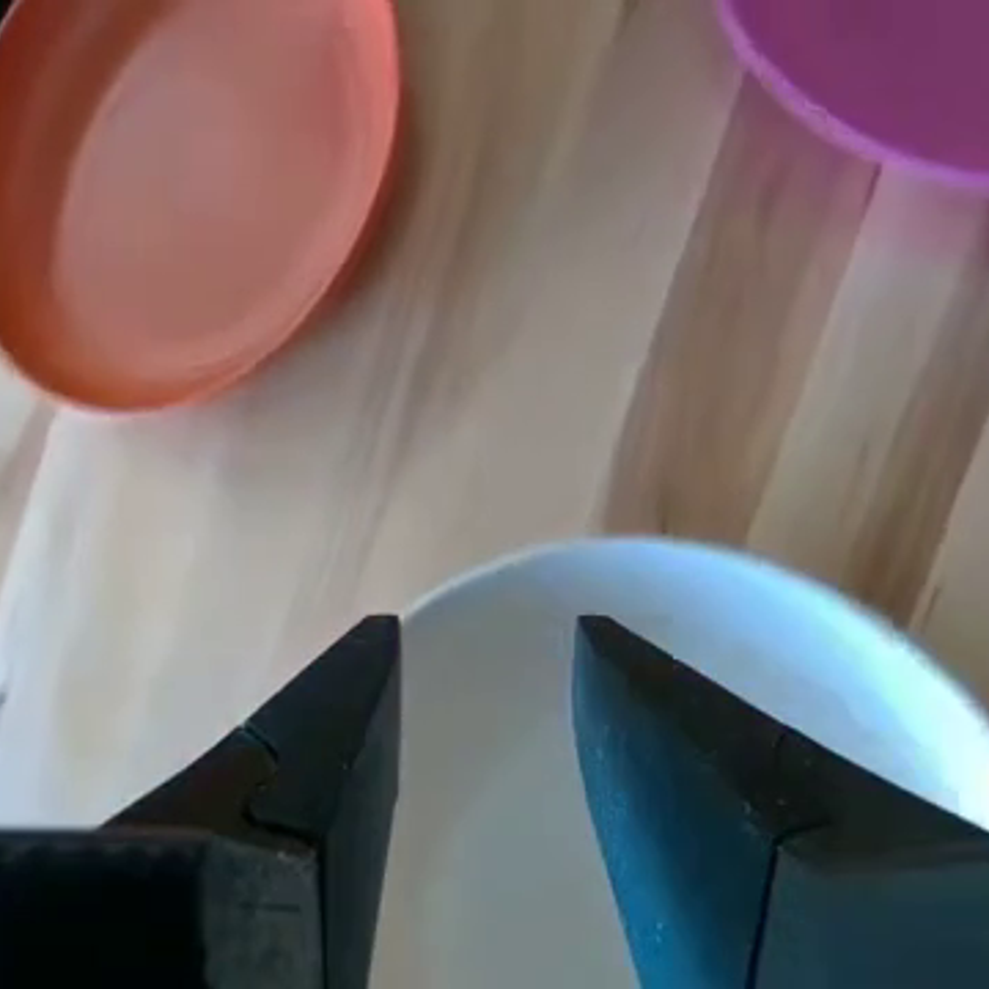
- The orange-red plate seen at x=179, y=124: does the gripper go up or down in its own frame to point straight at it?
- Up.
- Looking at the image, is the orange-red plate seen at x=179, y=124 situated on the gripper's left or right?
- Left.
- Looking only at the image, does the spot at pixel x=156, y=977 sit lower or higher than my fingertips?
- Lower.
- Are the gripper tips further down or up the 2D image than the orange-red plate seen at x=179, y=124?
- Down.
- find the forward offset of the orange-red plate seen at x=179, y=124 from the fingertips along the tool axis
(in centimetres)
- 27.3 centimetres.
